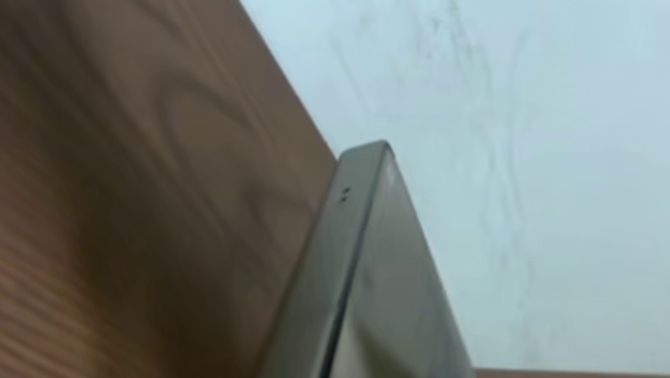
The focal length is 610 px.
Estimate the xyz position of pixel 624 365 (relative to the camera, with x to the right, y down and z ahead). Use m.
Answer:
(0.428, 0.261, 0.829)

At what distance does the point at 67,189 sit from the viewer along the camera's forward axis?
30.1 centimetres

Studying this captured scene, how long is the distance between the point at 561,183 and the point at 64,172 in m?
0.396

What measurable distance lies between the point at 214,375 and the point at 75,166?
6.43 inches

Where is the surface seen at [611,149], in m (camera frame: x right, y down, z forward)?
(0.227, -0.033, 0.474)

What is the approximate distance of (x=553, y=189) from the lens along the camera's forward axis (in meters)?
0.531

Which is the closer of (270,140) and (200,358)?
(200,358)

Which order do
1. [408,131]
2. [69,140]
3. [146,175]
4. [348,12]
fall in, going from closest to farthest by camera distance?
[69,140], [146,175], [348,12], [408,131]

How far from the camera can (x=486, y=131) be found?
0.488 m

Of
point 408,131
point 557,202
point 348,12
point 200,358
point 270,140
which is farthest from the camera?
point 557,202

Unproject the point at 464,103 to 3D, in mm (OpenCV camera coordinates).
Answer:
(101, -66, 467)

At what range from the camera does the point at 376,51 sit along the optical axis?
1.456 ft

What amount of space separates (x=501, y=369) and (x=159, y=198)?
2.493 feet

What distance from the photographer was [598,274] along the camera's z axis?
63.7cm

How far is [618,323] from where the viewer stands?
0.718 meters

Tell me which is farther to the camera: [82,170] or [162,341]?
[162,341]

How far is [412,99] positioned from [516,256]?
25.3cm

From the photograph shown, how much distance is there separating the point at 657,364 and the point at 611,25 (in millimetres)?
619

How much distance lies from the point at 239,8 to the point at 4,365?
0.270m

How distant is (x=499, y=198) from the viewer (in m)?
0.559

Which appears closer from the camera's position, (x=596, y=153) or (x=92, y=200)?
(x=92, y=200)

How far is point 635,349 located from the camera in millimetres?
771

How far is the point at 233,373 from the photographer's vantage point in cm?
41.4
